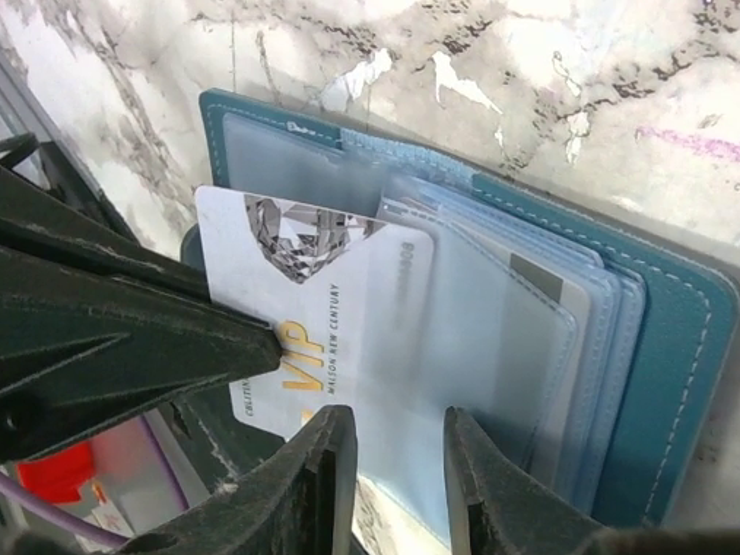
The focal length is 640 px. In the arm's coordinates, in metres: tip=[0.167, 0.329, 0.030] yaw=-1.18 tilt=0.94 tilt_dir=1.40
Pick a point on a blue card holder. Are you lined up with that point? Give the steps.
Blue card holder: pixel (694, 300)
Spot straight below the gripper: (425, 407)
Offset right in the picture ≈ 0.059 m
Offset up in the picture ≈ 0.044 m
Picture right, in the arm's axes = (cos(yaw), sin(yaw)) = (cos(-1.18), sin(-1.18)) = (0.381, -0.925)
Picture up, in the arm's axes = (-sin(yaw), cos(yaw)) = (0.925, 0.381)
Move = offset right × picture right + offset up × picture up = 0.059 × (0.381, -0.925) + 0.044 × (0.925, 0.381) = (0.063, -0.038) m
Target = tip + move = (0.167, 0.329) + (0.063, -0.038) = (0.230, 0.291) m
Distance to move = √(0.063² + (-0.038)²) = 0.074 m
Lined up (within 0.02 m)? 0.074 ≥ 0.02, so no
